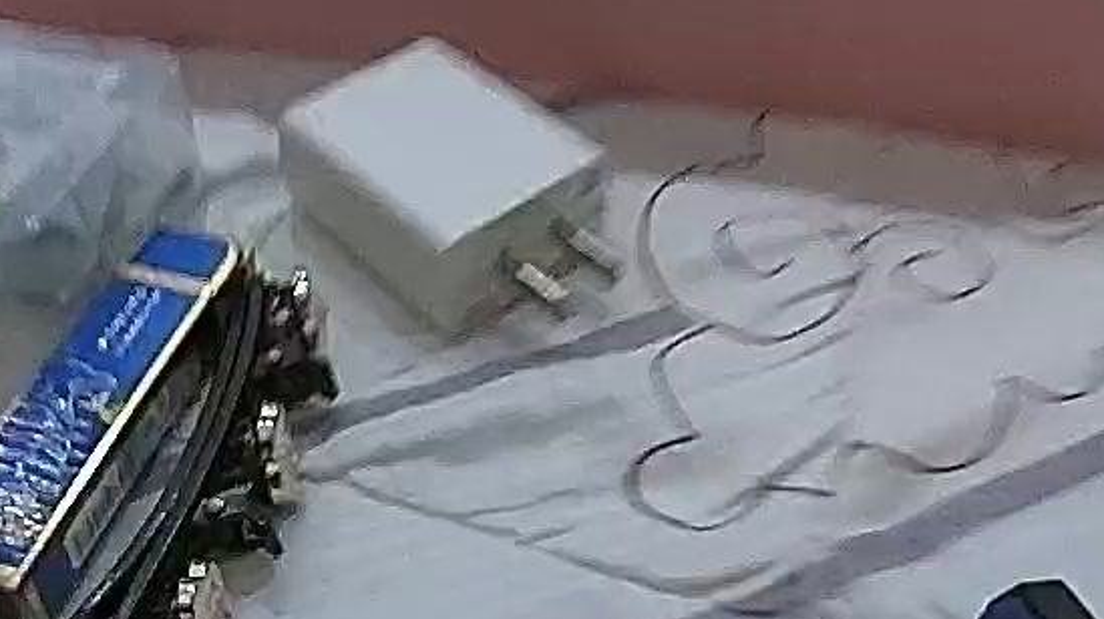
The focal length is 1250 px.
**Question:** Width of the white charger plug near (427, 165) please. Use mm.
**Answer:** 57 mm

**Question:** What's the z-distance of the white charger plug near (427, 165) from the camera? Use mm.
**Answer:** 211 mm

